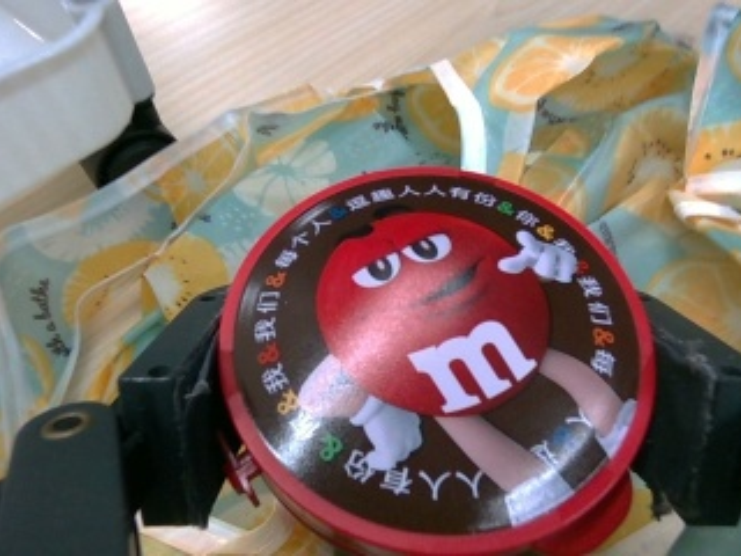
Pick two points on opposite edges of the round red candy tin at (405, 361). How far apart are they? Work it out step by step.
Physical size ~ 6.5 cm
Edges: (221, 361), (651, 361)
Size in the image = 651 - 221 = 430 px
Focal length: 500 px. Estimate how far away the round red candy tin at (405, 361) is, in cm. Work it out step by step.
Depth = focal length * physical size / size in the image = 500 * 6.5 / 430 = 7.6 cm
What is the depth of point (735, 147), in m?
0.151
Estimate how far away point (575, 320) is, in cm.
7.9
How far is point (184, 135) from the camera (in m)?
0.239
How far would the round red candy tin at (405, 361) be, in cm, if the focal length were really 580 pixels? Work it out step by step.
Depth = focal length * physical size / size in the image = 580 * 6.5 / 430 = 8.8 cm
